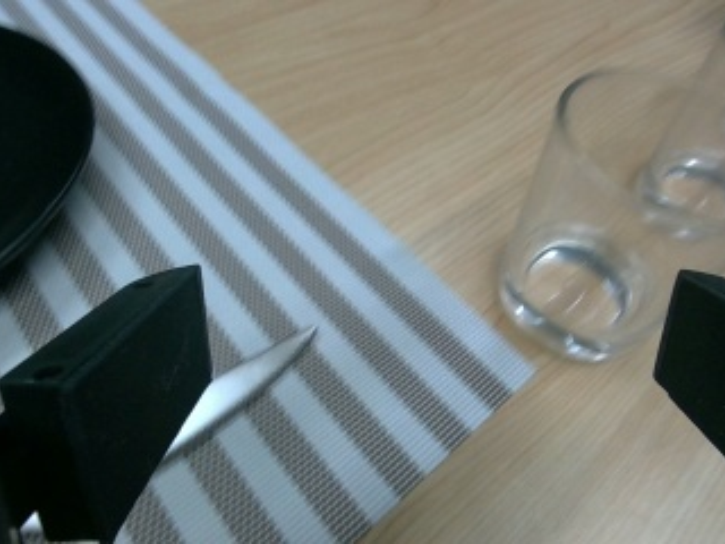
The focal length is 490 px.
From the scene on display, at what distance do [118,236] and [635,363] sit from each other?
219mm

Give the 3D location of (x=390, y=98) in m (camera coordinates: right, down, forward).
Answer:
(0.017, -0.101, 0.285)

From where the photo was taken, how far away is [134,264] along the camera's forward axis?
0.204m

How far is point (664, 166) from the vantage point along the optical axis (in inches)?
7.00

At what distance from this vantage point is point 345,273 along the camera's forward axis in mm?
208

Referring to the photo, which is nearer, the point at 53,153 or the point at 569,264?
the point at 569,264

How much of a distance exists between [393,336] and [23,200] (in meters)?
0.156

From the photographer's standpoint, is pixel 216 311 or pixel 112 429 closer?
pixel 112 429

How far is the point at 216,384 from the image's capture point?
17.1 cm

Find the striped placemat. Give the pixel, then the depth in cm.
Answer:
(282,261), 21.0 cm

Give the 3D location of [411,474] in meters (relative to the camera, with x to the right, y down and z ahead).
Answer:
(0.016, 0.067, 0.161)

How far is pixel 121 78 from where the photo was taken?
0.918 ft

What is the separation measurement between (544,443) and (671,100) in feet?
0.420

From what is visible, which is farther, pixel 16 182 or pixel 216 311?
pixel 16 182

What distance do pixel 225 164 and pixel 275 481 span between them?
0.151 metres

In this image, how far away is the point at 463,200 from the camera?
0.784ft

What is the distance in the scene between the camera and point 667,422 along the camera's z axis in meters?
0.177

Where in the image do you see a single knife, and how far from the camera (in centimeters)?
[241,384], 17.2 centimeters

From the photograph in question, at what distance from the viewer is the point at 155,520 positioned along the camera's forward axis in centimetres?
15.0
